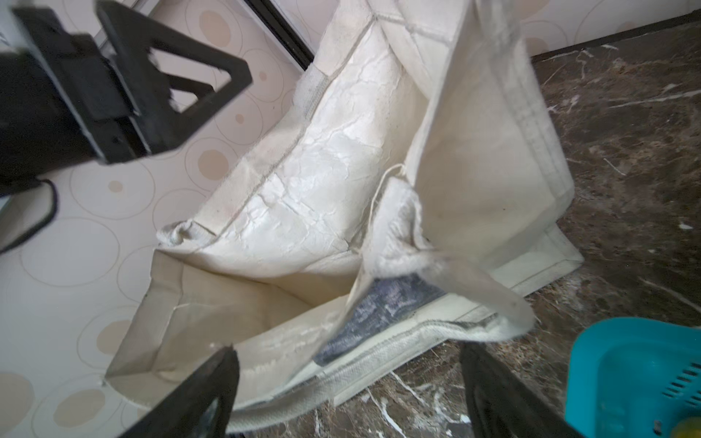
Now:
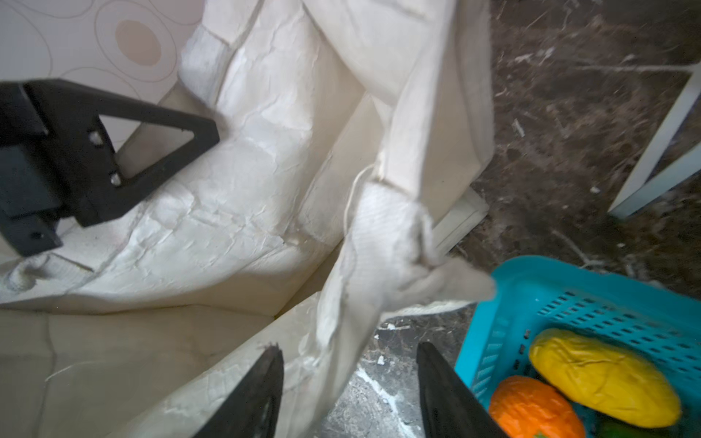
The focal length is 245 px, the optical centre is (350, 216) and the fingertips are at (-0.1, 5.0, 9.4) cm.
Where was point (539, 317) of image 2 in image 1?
[668, 401]
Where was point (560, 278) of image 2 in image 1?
[672, 344]
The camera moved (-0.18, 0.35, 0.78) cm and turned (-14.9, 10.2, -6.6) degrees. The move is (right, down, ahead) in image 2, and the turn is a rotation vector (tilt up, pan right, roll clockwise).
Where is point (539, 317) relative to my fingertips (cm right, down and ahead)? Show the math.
Same point in image 1: (668, 401)
Lens distortion: small, but non-square pixels can throw off triangulation
Depth by eye ≈ 24.5 cm
Right of the camera ≈ 18.9 cm
Down from the camera ≈ 9.5 cm
Offset = (right, down, depth) - fingertips = (18.9, 9.5, 24.5) - (-0.1, 5.0, 9.4) = (19.0, 4.5, 15.1) cm
Between the fingers? no
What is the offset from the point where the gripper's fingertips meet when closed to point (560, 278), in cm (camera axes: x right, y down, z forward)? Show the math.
Same point in image 1: (672, 344)
Lens distortion: small, but non-square pixels can throw off triangulation
Depth by eye ≈ 17.6 cm
Right of the camera ≈ 15.2 cm
Down from the camera ≈ 4.2 cm
Offset = (right, down, depth) - fingertips = (15.2, 4.2, 17.6) - (-0.1, 5.0, 9.4) = (15.3, -0.8, 8.2) cm
Between the fingers? no
